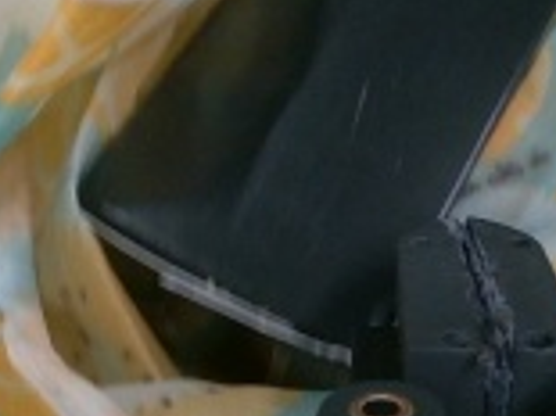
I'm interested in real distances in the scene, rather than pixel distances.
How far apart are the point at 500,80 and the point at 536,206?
2.8cm

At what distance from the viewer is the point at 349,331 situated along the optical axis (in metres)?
0.098

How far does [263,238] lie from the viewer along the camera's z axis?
122 millimetres

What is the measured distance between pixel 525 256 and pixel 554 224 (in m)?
0.053

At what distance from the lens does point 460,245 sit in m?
0.098

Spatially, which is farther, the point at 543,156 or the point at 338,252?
the point at 543,156

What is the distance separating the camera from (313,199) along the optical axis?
123 millimetres

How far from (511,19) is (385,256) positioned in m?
0.058

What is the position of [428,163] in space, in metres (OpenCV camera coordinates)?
(0.023, -0.007, 0.117)

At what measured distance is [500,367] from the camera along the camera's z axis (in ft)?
0.241

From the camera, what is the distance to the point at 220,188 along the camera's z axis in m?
0.126

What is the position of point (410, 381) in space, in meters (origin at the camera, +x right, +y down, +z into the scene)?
(0.013, 0.017, 0.076)

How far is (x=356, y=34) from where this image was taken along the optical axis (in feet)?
0.441

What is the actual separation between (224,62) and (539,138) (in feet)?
0.211

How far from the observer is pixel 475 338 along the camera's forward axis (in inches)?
2.97
